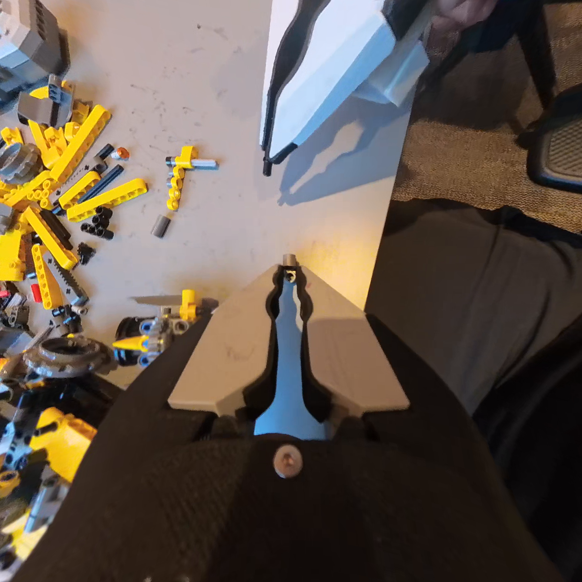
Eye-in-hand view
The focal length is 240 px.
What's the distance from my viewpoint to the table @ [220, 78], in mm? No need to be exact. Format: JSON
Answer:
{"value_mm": 183}
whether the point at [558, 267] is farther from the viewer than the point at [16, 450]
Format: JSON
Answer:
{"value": true}
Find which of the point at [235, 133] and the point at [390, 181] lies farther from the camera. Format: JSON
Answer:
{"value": "point at [235, 133]"}
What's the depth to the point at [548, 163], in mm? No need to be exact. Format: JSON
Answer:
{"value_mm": 165}
